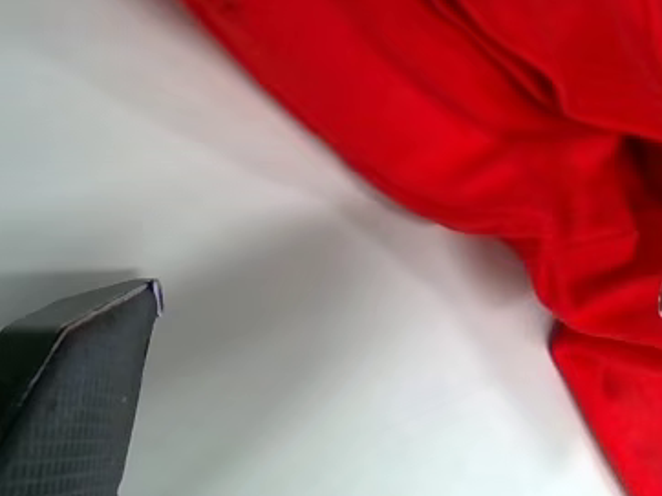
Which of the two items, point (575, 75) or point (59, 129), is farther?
point (575, 75)

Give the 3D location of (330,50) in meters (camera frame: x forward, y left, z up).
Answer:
(0.120, 0.000, 0.033)

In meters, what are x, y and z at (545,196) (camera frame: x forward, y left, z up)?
(0.150, -0.046, 0.011)

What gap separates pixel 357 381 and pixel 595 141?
0.269 ft

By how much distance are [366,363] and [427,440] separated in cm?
2.2

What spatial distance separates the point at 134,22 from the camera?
0.347 feet

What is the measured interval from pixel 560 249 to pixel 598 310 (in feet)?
0.054

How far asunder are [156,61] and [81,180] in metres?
0.021

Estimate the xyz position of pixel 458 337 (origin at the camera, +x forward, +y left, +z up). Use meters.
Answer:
(0.151, -0.027, -0.019)

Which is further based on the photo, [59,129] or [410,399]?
[410,399]

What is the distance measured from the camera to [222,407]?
10.9 centimetres

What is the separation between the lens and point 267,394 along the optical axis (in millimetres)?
115

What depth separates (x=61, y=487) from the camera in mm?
71

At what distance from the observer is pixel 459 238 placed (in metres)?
0.154

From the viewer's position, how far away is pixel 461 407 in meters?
0.148

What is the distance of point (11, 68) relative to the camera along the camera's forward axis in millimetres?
96

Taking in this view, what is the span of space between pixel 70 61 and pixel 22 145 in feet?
0.045

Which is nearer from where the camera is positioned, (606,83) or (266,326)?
(266,326)

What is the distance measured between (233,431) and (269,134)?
48 mm

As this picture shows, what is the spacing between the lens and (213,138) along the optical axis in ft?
0.371

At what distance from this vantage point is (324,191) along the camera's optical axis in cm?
12.8
